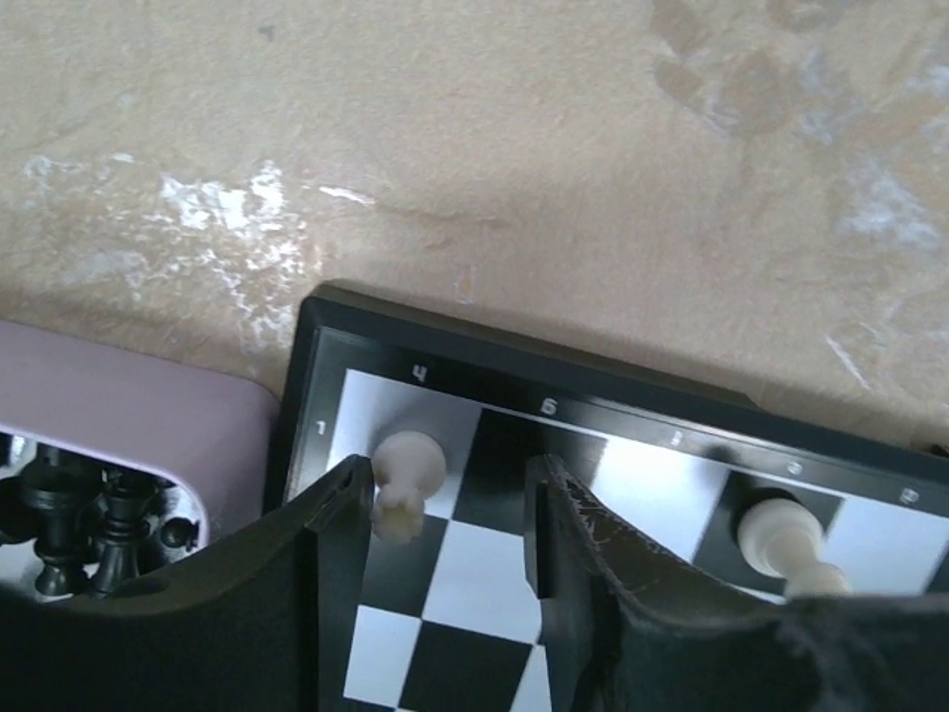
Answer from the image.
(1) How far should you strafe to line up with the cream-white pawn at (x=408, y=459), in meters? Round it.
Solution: 0.01 left
